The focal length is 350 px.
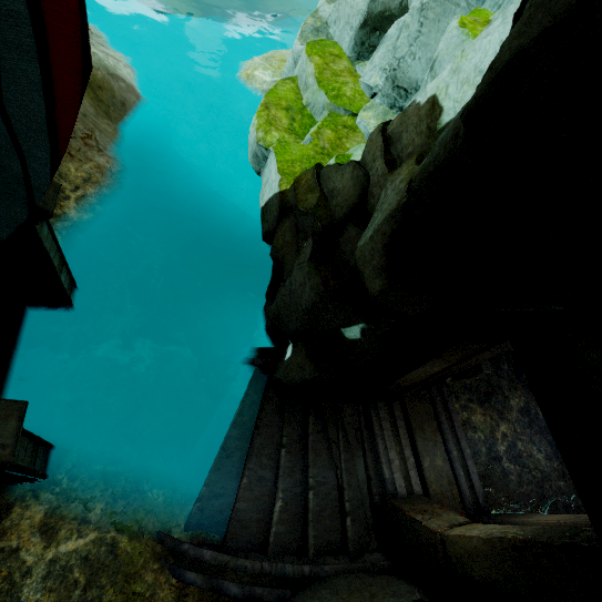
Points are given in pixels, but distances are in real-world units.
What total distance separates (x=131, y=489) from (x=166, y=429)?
3.99ft

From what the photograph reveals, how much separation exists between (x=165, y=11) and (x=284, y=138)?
28860 millimetres

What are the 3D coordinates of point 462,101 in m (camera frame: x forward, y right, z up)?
(4.40, 2.10, 2.60)

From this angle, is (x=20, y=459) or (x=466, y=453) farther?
(x=466, y=453)

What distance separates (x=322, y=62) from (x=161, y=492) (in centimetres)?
1144

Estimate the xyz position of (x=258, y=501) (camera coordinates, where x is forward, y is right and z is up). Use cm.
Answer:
(697, -79, -379)

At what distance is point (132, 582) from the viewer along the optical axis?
600 cm

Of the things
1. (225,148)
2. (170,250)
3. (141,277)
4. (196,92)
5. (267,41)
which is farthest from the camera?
(267,41)

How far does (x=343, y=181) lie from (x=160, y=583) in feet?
24.6

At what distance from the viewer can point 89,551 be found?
6.10 m

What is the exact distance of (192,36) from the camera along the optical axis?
15.1m

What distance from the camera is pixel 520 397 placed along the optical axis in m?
8.11

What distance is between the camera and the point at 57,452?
6.89m

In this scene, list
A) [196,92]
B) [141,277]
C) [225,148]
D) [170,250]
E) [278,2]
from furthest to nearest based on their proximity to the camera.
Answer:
[278,2]
[196,92]
[225,148]
[170,250]
[141,277]

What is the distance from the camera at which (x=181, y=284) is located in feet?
31.5

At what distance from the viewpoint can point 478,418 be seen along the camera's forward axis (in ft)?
24.6

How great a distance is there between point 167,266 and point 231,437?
4.78 metres

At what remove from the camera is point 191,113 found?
13.0m

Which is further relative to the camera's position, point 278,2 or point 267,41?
point 278,2

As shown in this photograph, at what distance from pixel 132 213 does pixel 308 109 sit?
5838 mm

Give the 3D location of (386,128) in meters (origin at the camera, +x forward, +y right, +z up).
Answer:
(5.90, 1.47, 2.98)

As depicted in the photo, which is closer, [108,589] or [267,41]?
[108,589]

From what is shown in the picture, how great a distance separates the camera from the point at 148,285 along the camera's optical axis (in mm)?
9244
